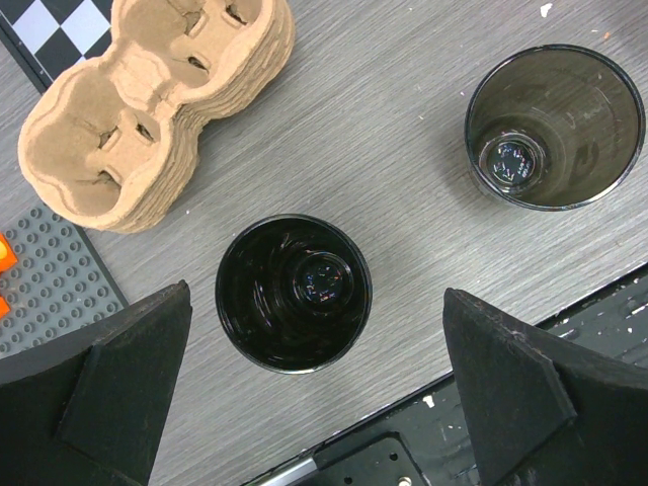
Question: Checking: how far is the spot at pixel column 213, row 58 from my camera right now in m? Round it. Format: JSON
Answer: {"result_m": 0.32}

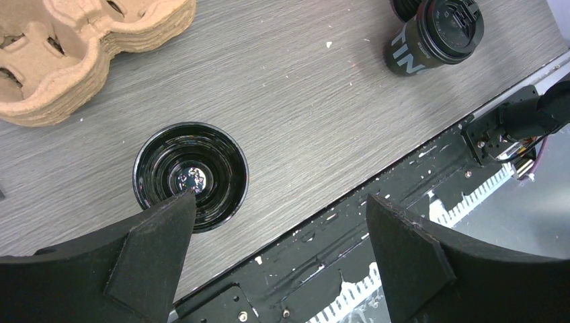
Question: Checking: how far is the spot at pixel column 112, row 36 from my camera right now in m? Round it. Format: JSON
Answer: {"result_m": 0.25}

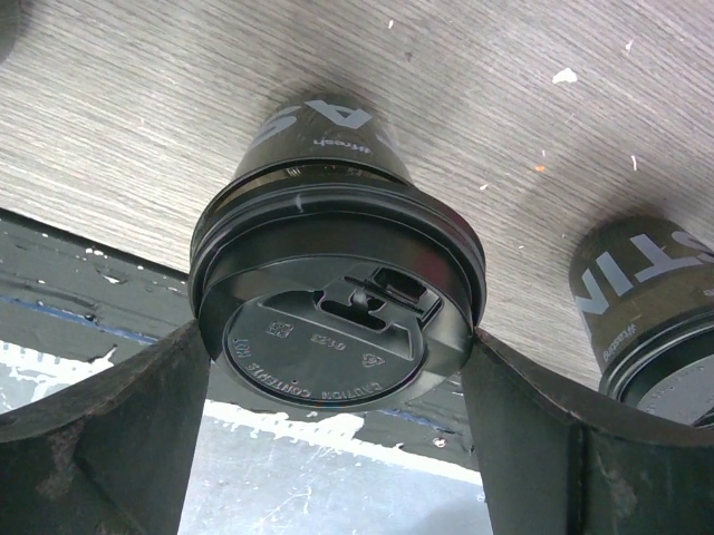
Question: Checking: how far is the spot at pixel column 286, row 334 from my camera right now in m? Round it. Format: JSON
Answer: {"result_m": 0.13}

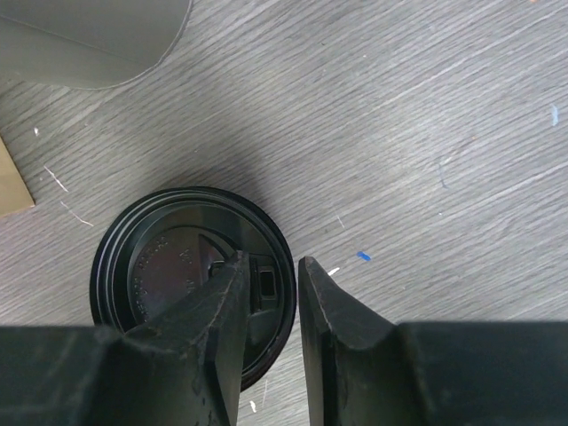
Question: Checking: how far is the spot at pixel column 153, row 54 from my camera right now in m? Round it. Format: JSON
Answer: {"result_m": 0.17}

